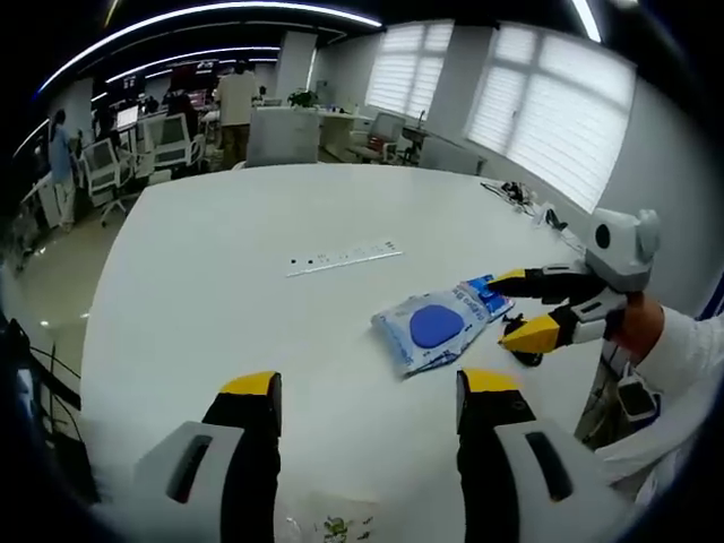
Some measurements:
Of pixel (229, 166) and the flush power-socket strip at (344, 258), the one sitting further away is pixel (229, 166).
The white table at (205, 273) sits 371 mm from the camera.
Of the two, pixel (472, 132) and pixel (363, 68), the farther is pixel (363, 68).
